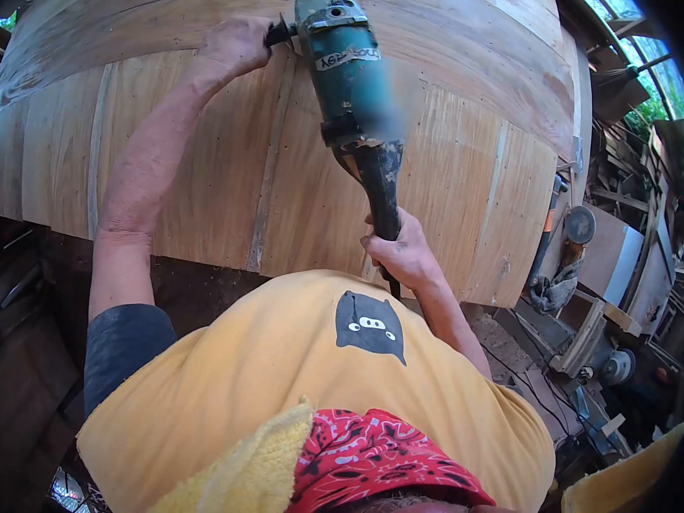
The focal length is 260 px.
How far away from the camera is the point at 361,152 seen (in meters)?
0.30

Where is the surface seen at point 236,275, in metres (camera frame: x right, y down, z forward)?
(-0.591, 0.107, 1.393)

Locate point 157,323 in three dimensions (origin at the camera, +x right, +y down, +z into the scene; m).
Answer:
(-0.167, 0.062, 0.191)

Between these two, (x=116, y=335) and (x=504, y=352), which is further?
(x=504, y=352)

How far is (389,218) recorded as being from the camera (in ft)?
1.11

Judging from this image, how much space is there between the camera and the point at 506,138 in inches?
16.79

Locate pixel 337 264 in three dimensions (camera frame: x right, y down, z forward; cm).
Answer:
(-0.8, 1.5, 47.7)

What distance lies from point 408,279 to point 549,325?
105.5 cm

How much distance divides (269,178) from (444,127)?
12.95 inches

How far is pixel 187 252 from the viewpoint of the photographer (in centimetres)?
44.2

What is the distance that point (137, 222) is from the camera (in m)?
0.22

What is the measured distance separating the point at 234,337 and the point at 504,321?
132.5cm

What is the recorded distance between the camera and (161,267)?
4.102ft

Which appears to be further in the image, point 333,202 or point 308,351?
point 333,202

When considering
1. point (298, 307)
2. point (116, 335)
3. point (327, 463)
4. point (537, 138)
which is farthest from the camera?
point (537, 138)

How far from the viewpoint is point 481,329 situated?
1.54m

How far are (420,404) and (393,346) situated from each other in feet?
0.23

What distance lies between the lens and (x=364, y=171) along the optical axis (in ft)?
1.02

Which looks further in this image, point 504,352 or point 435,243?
point 504,352

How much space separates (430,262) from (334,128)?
21.6 centimetres

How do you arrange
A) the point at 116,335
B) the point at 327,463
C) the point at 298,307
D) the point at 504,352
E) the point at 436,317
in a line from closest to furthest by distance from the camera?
the point at 327,463, the point at 116,335, the point at 298,307, the point at 436,317, the point at 504,352

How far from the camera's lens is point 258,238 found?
449 millimetres

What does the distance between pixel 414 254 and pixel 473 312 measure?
150.8 centimetres
